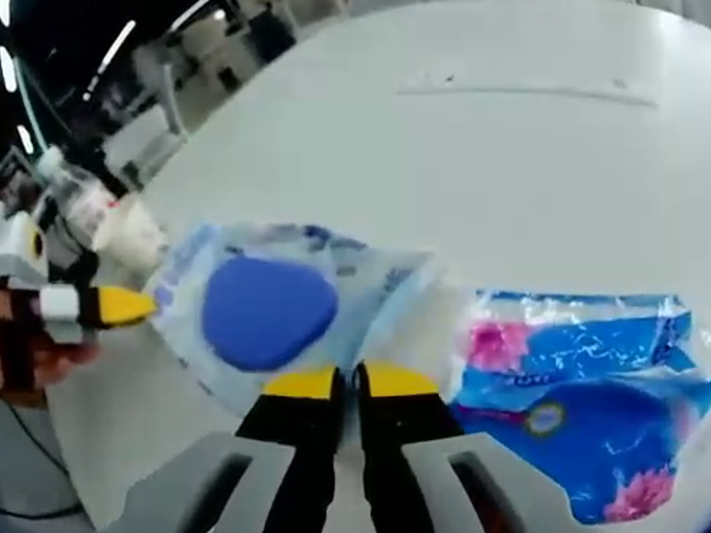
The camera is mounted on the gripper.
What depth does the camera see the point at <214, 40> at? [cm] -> Around 287.8cm
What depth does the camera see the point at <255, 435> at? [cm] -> Around 6.5cm
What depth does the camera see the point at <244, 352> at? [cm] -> Around 16.4cm
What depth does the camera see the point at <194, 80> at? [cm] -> Around 323.0cm
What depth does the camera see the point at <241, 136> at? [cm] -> Around 38.9cm
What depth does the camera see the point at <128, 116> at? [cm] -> Around 306.5cm
